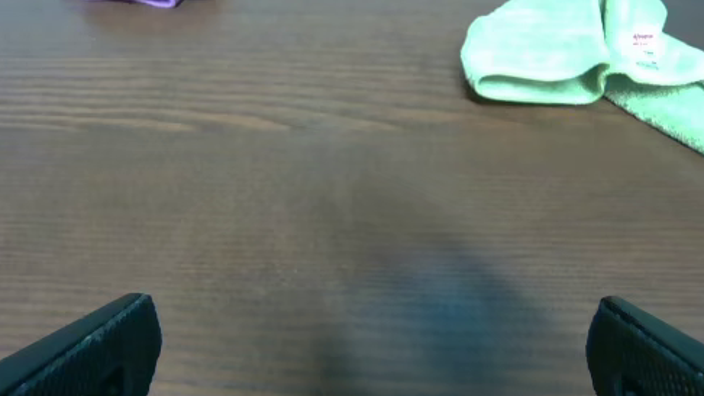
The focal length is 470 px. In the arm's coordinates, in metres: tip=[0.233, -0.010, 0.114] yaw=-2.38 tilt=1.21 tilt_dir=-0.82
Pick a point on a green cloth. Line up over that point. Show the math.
Green cloth: at (574, 35)
Where the gripper would land: below the picture
Error right in the picture ~ 0.135 m
Error up in the picture ~ 0.227 m
Picture right, in the arm's axes = (cos(yaw), sin(yaw)) = (cos(-2.38), sin(-2.38)) = (-0.724, -0.690)
Picture up, in the arm's axes = (-sin(yaw), cos(yaw)) = (0.690, -0.724)
Move = error right * picture right + error up * picture up = 0.135 * (-0.724, -0.690) + 0.227 * (0.690, -0.724) = (0.059, -0.257) m
New position = tip + move = (0.233, -0.010) + (0.059, -0.257) = (0.292, -0.267) m
Distance to move = sqrt(0.059**2 + (-0.257)**2) = 0.264 m
Lined up before moving (within 0.02 m)? 0.264 >= 0.02, so no
